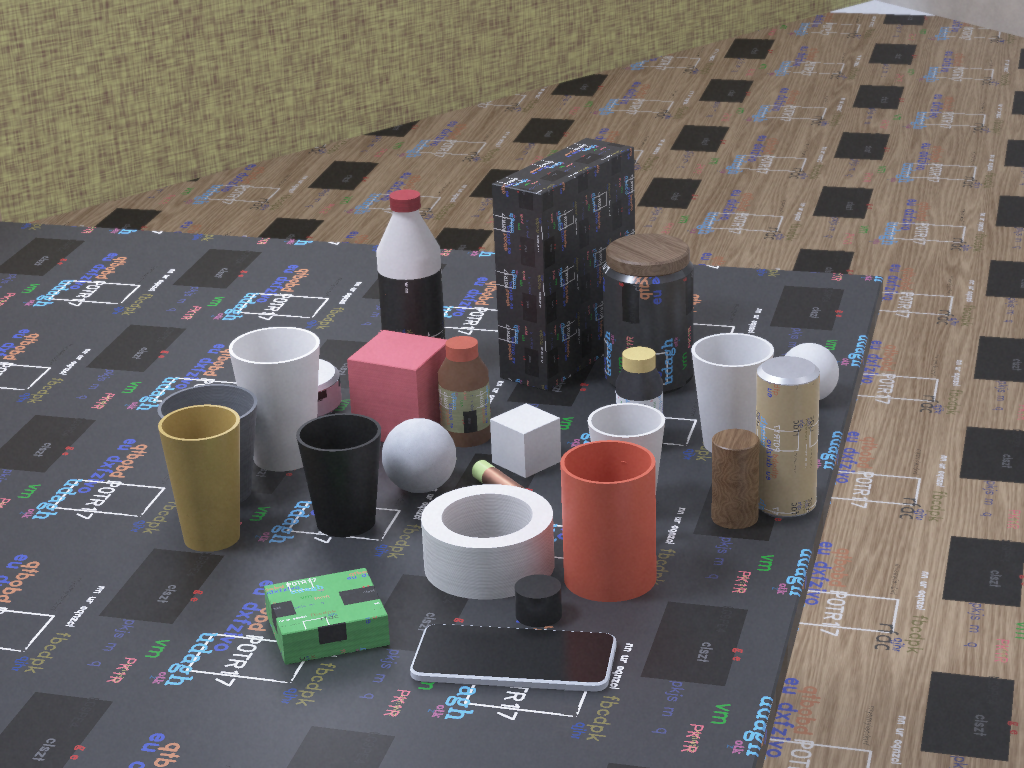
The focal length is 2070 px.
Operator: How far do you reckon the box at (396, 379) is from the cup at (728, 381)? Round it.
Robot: 0.3 metres
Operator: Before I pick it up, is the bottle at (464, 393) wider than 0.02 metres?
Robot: yes
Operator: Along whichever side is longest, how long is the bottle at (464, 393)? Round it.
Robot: 0.1 metres
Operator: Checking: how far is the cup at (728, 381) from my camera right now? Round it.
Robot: 1.9 metres
